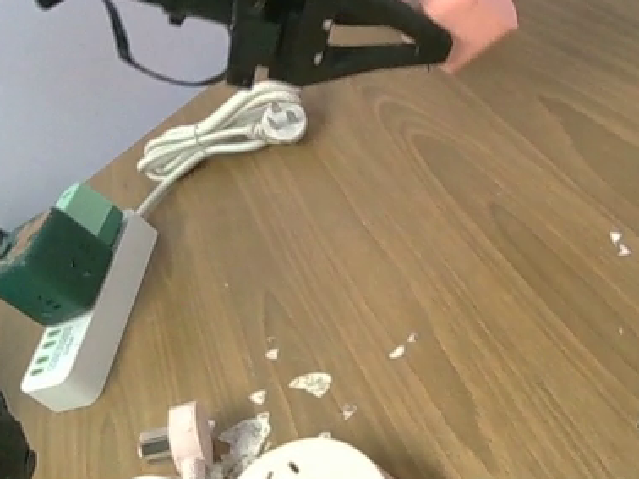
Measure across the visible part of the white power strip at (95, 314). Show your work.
Actual span: about 15.6 cm
Opposite edges: (49, 408), (143, 221)
Span in pixels = sqrt((143 - 49)^2 + (408 - 221)^2) = 209 px
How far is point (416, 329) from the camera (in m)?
0.352
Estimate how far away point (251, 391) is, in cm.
38.2
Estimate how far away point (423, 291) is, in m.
0.365
